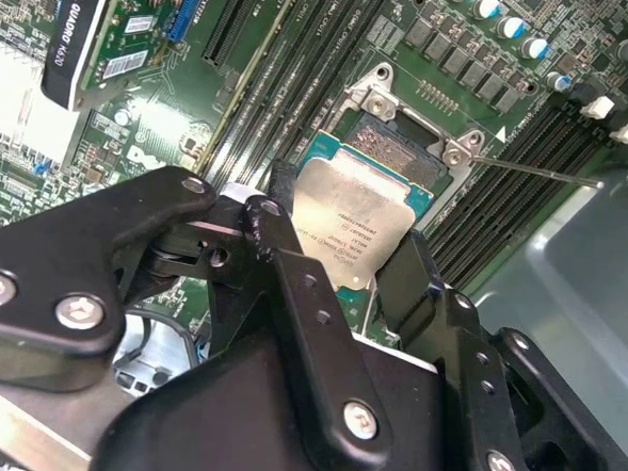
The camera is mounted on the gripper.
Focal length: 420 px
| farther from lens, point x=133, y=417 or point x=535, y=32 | point x=535, y=32 |
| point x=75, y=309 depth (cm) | 5.9 |
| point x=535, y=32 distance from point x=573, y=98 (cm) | 3.4 |
